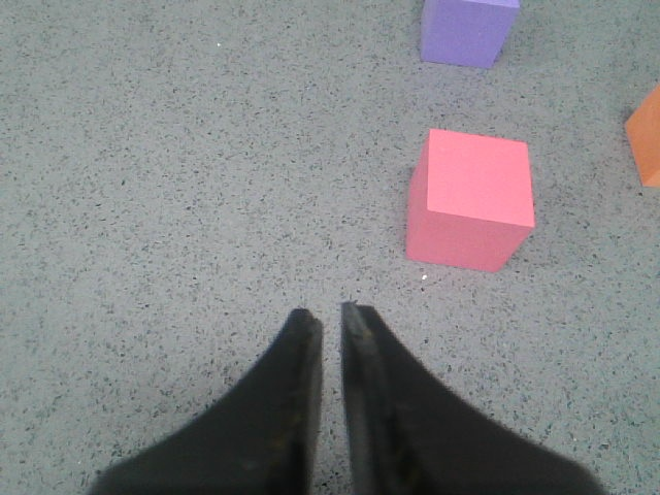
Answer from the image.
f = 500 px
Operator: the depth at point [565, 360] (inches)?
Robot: 11.9 inches.
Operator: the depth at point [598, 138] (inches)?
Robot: 15.6 inches.
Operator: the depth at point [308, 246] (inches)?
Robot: 12.9 inches.
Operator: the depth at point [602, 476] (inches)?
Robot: 10.8 inches.
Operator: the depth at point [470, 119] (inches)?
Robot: 15.6 inches.
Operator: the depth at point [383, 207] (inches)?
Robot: 13.7 inches.
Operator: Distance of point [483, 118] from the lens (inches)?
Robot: 15.7 inches.
